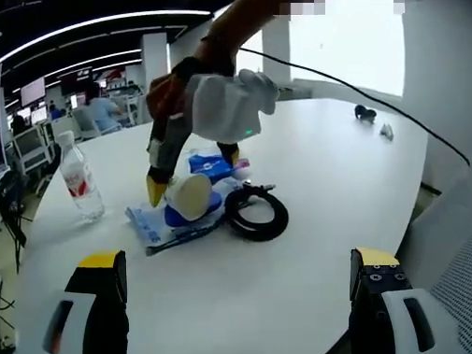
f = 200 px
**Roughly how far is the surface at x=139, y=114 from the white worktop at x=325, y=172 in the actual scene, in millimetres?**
1730

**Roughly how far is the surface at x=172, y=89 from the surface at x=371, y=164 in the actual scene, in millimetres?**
543

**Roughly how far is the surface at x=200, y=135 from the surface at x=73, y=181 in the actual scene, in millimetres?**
258

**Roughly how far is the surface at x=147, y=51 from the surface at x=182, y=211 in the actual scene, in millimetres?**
6200

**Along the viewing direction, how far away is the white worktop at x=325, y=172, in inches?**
17.7

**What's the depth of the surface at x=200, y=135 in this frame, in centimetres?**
19.8

